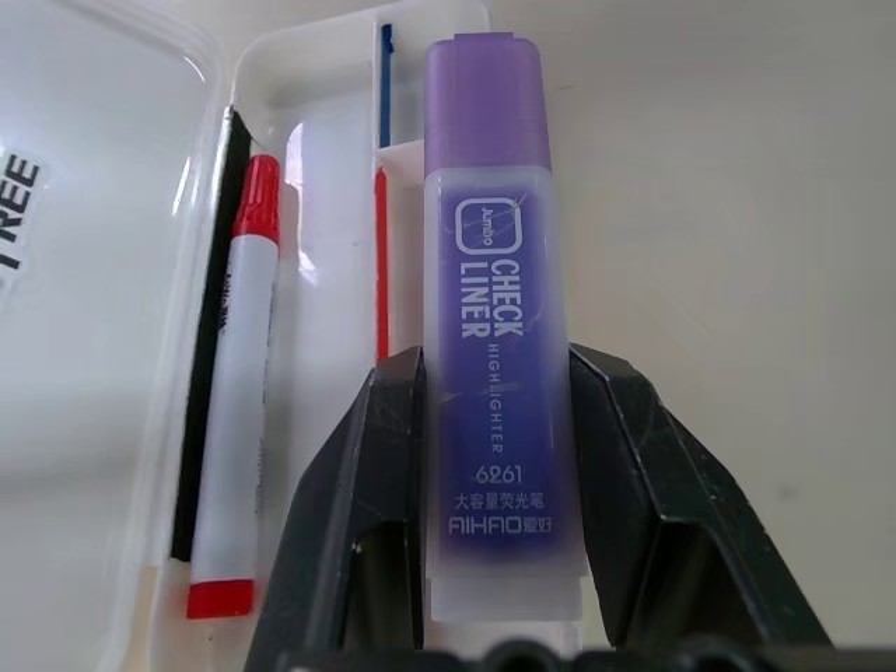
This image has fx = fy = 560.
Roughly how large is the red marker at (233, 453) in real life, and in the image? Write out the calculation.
Physical span ≈ 12.6 cm
Endpoints: (219, 616), (260, 156)
Apparent span = √((260 - 219)² + (616 - 156)²) = 462 px
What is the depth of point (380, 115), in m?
0.16
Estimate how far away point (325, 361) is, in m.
0.15
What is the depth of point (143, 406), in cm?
13.9
